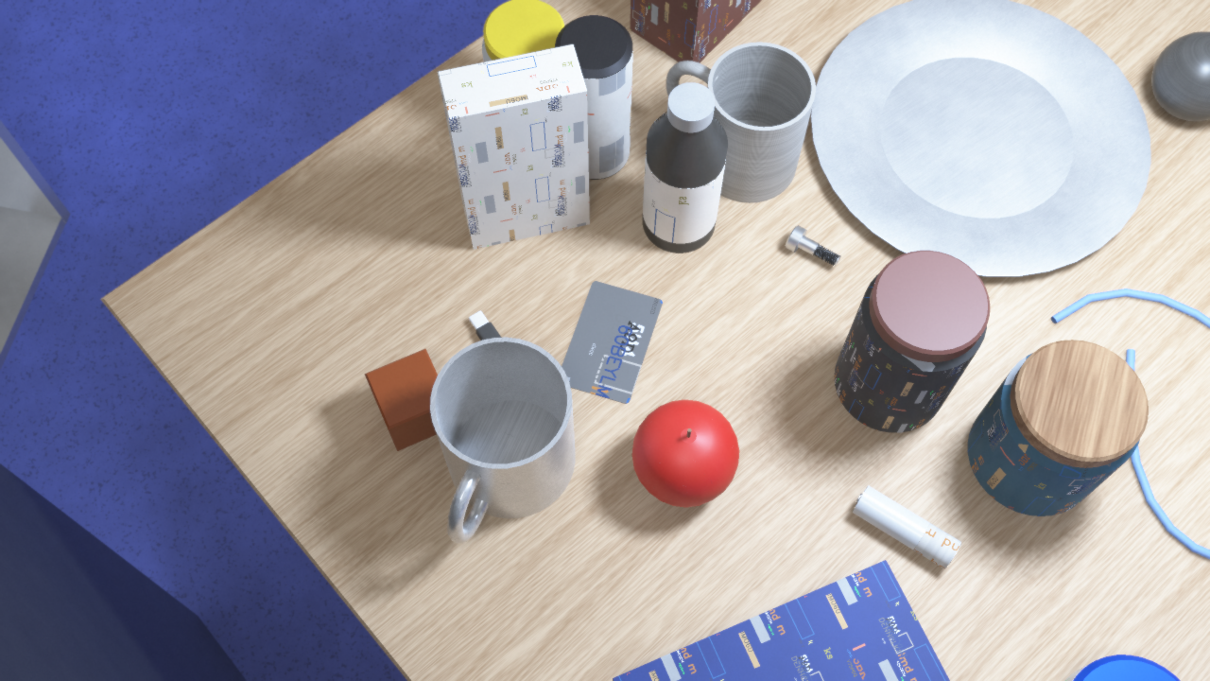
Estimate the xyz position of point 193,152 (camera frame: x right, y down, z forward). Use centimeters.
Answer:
(-57.3, -26.1, 175.5)

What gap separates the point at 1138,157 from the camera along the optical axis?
0.956 meters

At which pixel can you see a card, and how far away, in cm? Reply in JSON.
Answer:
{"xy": [611, 341], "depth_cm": 90.4}

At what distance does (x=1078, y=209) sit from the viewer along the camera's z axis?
940mm

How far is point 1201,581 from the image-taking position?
2.730 ft

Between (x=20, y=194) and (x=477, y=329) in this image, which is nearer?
(x=477, y=329)

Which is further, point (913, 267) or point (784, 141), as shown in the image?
point (784, 141)

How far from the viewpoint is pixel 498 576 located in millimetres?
833

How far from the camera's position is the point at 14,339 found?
1.634 meters

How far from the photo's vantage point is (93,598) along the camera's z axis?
0.934 m

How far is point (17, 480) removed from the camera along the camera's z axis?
39.93 inches

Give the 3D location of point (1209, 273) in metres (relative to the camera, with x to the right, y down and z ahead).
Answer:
(0.445, -0.049, 0.929)

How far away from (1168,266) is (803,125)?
0.297m

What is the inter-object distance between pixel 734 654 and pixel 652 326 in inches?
9.52

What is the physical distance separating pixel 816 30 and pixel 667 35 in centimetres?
12.7

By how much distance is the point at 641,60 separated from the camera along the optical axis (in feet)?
3.314

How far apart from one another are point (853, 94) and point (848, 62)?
0.029 m

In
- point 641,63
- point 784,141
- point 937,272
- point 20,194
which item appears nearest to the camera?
point 937,272
